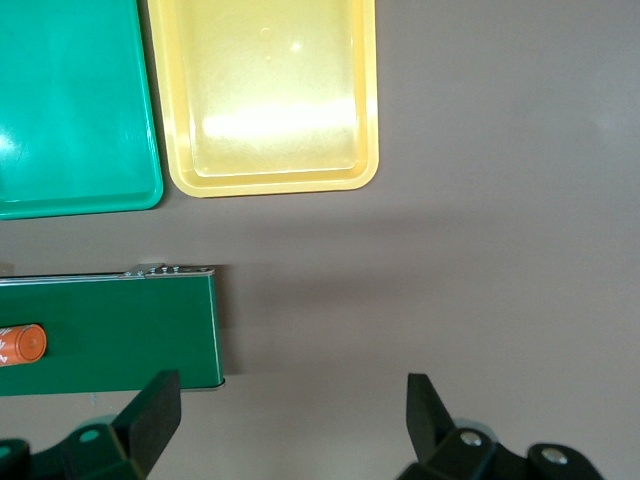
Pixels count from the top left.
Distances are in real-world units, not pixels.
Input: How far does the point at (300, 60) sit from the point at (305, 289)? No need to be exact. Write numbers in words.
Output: thirty centimetres
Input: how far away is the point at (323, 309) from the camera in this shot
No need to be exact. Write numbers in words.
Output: fifty-five centimetres
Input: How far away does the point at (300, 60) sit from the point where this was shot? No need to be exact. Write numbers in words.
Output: forty-nine centimetres
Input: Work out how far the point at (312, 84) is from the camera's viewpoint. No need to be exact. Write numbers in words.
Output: forty-nine centimetres
